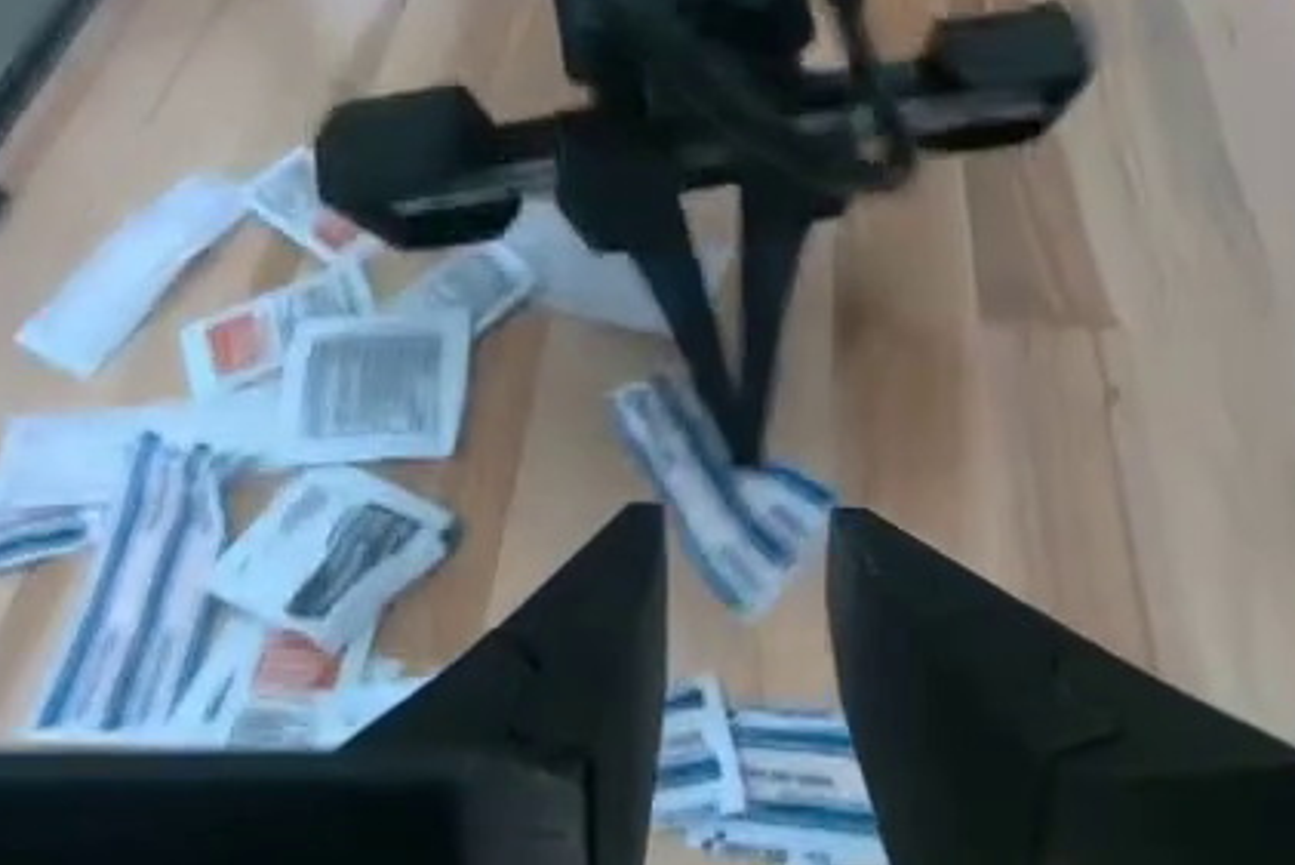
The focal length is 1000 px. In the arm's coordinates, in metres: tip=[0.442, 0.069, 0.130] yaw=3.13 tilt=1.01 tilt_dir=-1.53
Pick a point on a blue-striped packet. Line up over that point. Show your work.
Blue-striped packet: pixel (696, 786)
Where the gripper would land: (751, 845)
Gap right in the image ≈ -0.011 m
Gap up in the image ≈ 0.012 m
Image right, in the arm's axes = (cos(yaw), sin(yaw)) = (cos(3.13), sin(3.13)) = (-1.000, 0.012)
Image up, in the arm's axes = (-sin(yaw), cos(yaw)) = (-0.012, -1.000)
Move = gap right * image right + gap up * image up = -0.011 * (-1.000, 0.012) + 0.012 * (-0.012, -1.000) = (0.011, -0.012) m
Goal = tip + move = (0.442, 0.069) + (0.011, -0.012) = (0.453, 0.057) m
Distance to move = sqrt(0.011^2 + (-0.012)^2) = 0.016 m
Lined up already (within 0.02 m)? 0.016 < 0.02, so yes
